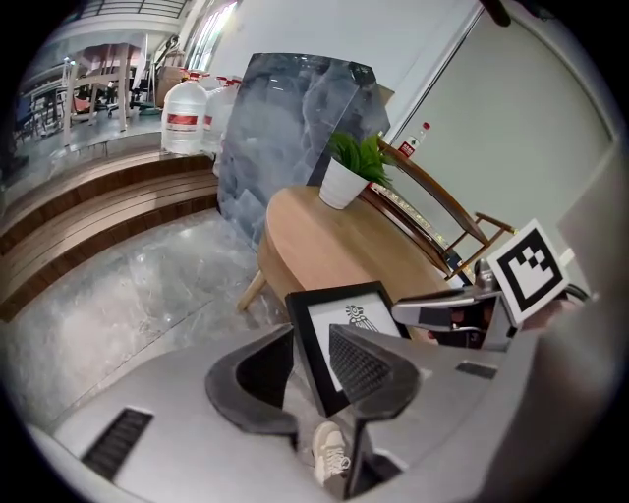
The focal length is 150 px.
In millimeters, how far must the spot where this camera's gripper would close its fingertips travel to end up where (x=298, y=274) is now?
77

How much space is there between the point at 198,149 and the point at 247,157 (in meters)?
0.654

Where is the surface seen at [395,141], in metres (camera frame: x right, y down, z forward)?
(0.492, -0.665, 0.715)

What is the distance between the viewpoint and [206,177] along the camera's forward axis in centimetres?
80.0

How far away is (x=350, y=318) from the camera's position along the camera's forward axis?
0.496ft

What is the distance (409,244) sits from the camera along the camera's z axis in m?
0.476

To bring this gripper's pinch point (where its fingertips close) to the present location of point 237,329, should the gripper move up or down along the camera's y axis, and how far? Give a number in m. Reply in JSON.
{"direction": "down", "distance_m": 0.241}

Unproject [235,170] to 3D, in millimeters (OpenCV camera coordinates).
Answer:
(-356, -366, 577)

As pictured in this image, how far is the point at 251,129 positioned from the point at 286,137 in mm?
193

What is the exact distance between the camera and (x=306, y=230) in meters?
0.245

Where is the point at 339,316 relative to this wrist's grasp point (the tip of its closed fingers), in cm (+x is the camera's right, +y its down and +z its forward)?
(1.9, 1.6, 3.9)

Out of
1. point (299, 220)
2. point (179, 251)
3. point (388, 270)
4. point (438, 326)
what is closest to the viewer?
point (438, 326)

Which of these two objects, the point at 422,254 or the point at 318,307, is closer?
the point at 318,307

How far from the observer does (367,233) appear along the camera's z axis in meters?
0.354

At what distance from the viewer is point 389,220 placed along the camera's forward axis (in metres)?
0.559

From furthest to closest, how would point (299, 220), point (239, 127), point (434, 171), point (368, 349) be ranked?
point (434, 171), point (239, 127), point (299, 220), point (368, 349)

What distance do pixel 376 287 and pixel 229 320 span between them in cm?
55.0

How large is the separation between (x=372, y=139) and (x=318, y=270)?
11.01 inches

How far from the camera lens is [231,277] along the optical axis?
0.598 metres

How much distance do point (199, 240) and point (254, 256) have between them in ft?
0.968

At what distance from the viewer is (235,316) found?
1.670 feet

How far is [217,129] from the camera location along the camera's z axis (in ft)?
2.463

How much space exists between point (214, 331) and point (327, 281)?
0.521 metres

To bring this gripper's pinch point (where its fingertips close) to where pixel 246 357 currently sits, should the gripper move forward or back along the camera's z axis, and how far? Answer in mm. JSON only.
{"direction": "back", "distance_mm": 51}

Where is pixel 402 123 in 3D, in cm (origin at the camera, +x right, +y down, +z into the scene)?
(53.5, -78.0, 65.6)

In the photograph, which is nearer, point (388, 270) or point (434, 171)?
point (388, 270)

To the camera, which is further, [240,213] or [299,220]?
[240,213]
